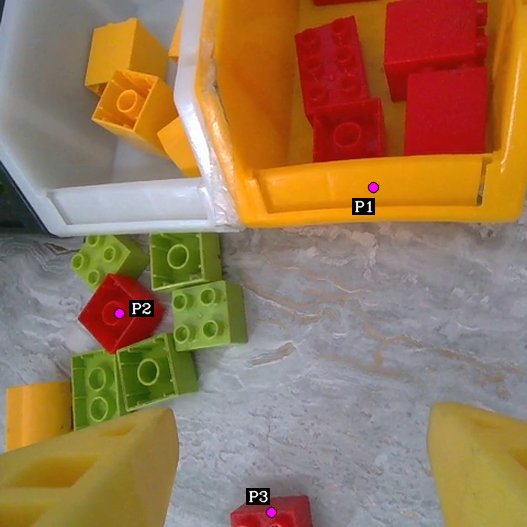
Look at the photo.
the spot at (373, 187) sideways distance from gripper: Right by 0.030 m.
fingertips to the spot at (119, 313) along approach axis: 0.126 m.
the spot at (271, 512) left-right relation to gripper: Left.
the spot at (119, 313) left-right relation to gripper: Left.
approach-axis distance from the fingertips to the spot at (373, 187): 0.103 m.
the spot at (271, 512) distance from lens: 0.183 m.
